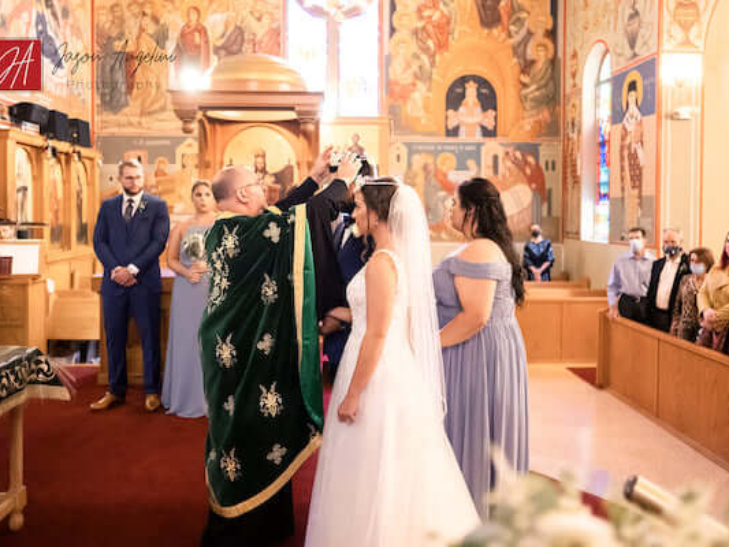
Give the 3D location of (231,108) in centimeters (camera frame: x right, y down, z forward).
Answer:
(-175, -218, 940)

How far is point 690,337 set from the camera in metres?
6.30

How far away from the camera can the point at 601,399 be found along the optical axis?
725cm

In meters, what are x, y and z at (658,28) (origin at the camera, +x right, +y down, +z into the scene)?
(4.23, -3.53, 10.26)

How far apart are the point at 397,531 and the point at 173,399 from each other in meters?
3.78

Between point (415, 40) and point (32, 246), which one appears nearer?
point (32, 246)

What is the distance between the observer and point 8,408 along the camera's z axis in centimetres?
341

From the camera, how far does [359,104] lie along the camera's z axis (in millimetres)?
14929

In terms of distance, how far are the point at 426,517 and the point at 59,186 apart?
38.2 feet

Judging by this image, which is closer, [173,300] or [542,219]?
[173,300]

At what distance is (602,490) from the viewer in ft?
3.32

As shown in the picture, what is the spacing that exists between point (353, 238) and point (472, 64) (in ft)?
38.7

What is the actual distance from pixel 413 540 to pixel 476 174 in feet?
42.3

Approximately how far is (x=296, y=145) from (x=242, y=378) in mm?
8672

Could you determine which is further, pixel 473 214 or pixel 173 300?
pixel 173 300

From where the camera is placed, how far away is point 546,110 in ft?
49.1

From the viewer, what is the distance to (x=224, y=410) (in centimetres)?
332

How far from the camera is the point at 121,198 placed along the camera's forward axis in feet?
20.3

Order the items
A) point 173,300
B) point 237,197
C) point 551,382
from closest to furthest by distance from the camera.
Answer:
point 237,197 → point 173,300 → point 551,382

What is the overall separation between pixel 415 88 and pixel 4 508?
1274 centimetres

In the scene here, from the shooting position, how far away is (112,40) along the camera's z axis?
14.7 meters

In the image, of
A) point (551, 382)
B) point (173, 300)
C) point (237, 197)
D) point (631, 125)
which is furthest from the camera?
point (631, 125)

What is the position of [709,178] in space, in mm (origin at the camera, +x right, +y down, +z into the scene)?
(4965, -1369, 10282)
